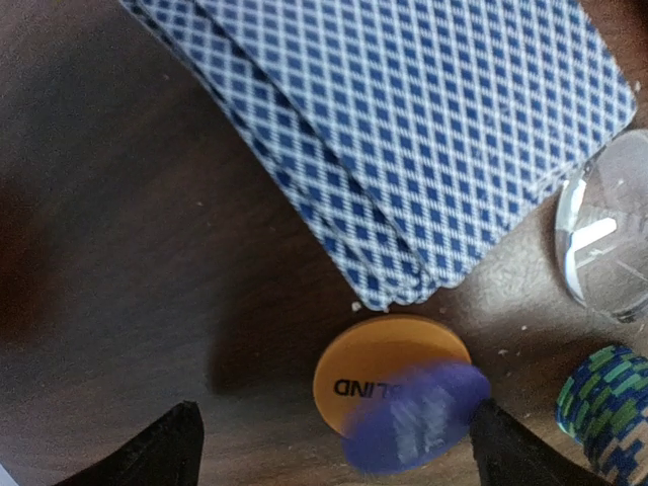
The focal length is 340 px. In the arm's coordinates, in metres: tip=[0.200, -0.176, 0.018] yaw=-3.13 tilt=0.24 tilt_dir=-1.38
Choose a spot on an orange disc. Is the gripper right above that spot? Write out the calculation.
Orange disc: at (379, 348)
Going straight down, the gripper lands at: (337, 423)
Offset right in the image ≈ 0.012 m
Offset up in the image ≈ 0.026 m
Image right, in the arm's axes = (cos(yaw), sin(yaw)) = (cos(-3.13), sin(-3.13)) = (-1.000, -0.012)
Image up, in the arm's axes = (-sin(yaw), cos(yaw)) = (0.012, -1.000)
Move = offset right · image right + offset up · image up = 0.012 · (-1.000, -0.012) + 0.026 · (0.012, -1.000) = (-0.012, -0.026) m
New position = tip + move = (0.200, -0.176) + (-0.012, -0.026) = (0.188, -0.202) m
Length of the move = √((-0.012)² + (-0.026)²) = 0.029 m
Lined up (within 0.02 m)? 0.029 ≥ 0.02, so no
